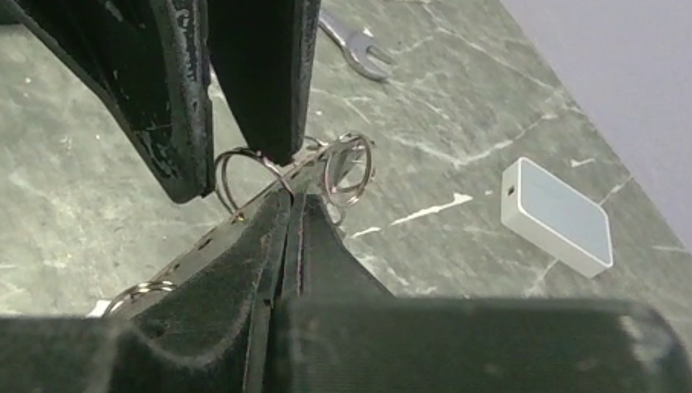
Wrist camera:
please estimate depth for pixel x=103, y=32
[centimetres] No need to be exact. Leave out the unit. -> 14
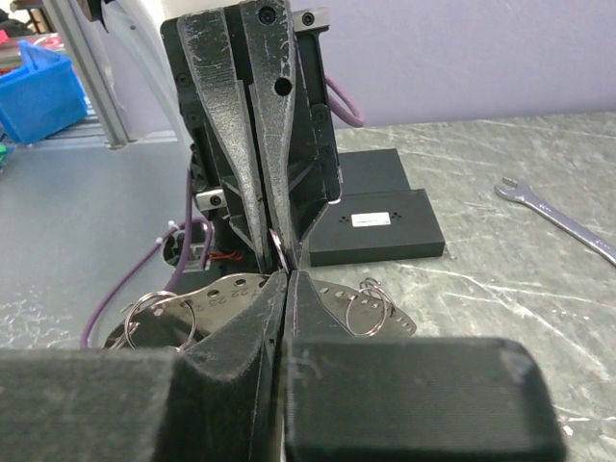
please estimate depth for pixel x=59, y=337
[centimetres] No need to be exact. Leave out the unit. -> 45
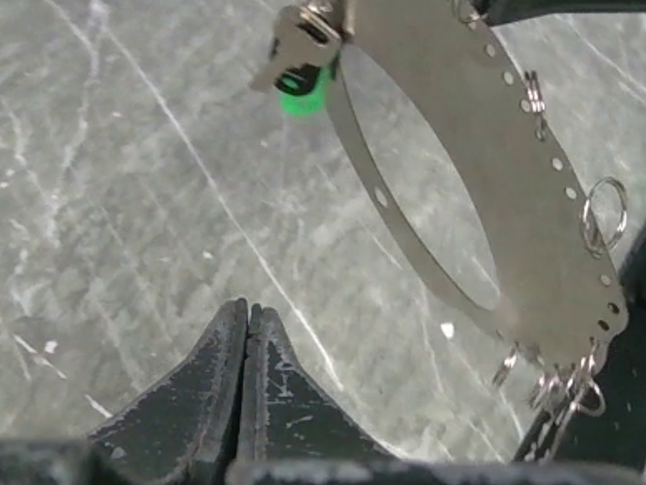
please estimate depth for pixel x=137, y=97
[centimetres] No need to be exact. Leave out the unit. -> 52
